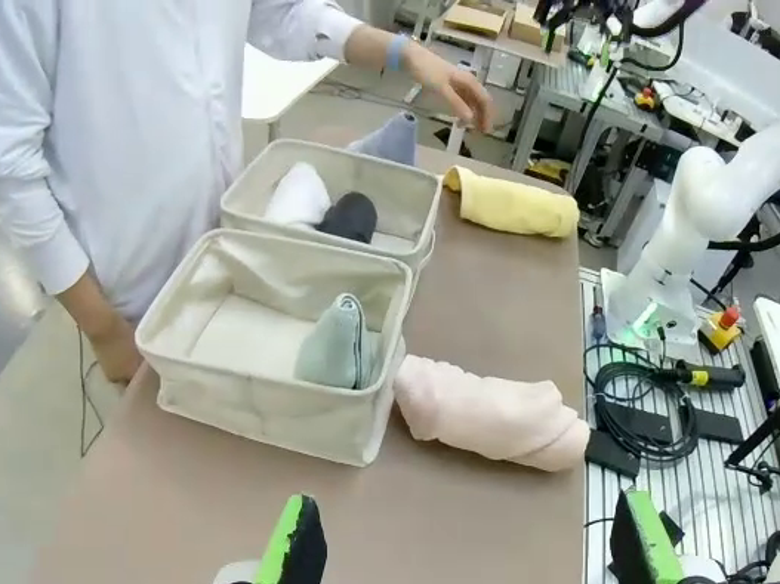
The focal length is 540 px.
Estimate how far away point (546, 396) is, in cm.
62.6
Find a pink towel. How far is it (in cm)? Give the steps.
Pixel: (487, 419)
Edges: (394, 392), (589, 435)
Size in pixels = √((589 - 394)² + (435 - 392)²) = 200 px
Physical size ≈ 23.6 cm
Depth = focal length · physical size / size in pixels = 540 · 23.6 / 200 = 63.7 cm
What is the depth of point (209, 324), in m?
0.676
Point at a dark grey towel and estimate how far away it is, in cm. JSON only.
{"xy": [347, 218], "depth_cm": 77.3}
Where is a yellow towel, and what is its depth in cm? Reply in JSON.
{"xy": [515, 204], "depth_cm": 95.1}
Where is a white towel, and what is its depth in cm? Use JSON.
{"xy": [298, 197], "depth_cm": 77.3}
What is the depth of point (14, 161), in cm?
44.3
